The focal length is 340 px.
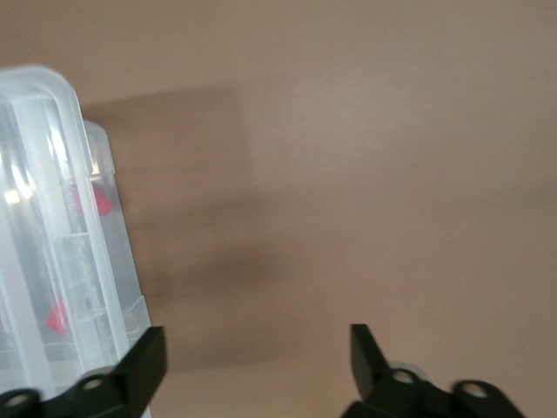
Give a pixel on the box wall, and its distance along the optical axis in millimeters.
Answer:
(131, 287), 491 millimeters

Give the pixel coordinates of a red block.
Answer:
(98, 203)

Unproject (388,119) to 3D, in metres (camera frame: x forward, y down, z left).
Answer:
(0.463, -0.125, -0.149)

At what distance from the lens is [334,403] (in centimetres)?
54.1

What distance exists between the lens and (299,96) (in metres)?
0.461

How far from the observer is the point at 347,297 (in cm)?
51.0

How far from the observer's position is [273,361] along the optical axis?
532 mm

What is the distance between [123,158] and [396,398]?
0.483 meters

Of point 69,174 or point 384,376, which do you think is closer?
point 384,376

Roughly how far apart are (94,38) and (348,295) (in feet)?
1.682

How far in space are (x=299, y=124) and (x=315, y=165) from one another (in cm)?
6.1

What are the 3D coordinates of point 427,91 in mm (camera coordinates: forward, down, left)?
(455, -162, -200)

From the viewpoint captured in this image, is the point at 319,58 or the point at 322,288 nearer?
the point at 319,58

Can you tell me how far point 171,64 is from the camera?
0.459 meters

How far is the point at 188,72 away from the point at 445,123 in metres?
0.360

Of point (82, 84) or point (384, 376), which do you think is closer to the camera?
point (384, 376)

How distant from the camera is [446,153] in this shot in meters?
0.468

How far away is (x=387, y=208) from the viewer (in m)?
0.484

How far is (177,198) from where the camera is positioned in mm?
491
